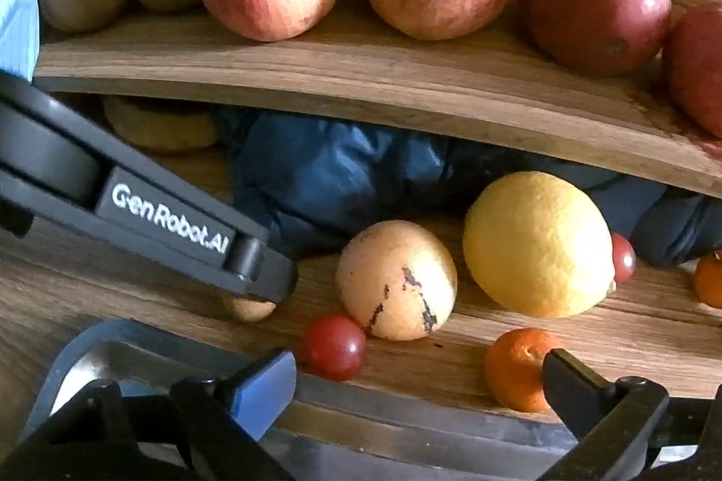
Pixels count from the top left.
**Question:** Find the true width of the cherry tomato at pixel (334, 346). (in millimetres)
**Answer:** 24

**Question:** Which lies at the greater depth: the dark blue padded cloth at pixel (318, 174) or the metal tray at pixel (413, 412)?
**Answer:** dark blue padded cloth

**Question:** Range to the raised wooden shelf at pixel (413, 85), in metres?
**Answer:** 0.18

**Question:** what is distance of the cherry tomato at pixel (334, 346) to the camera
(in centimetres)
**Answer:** 17

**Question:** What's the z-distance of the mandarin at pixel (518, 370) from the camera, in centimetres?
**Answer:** 16

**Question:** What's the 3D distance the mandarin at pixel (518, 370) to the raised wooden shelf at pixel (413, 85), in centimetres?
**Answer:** 12

